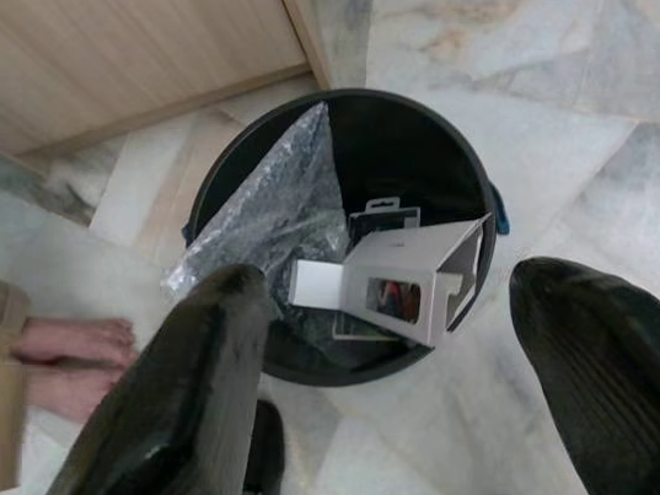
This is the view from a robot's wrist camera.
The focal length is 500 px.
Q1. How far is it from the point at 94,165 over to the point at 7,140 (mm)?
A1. approximately 136 millimetres

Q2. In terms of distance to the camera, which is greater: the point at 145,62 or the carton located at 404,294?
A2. the point at 145,62

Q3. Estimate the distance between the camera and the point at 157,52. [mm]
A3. approximately 680 millimetres

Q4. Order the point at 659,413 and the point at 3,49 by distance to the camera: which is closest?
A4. the point at 659,413

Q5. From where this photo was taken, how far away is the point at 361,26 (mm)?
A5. approximately 861 millimetres

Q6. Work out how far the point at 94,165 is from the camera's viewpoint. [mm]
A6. approximately 918 millimetres

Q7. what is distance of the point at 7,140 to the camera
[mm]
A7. approximately 828 millimetres

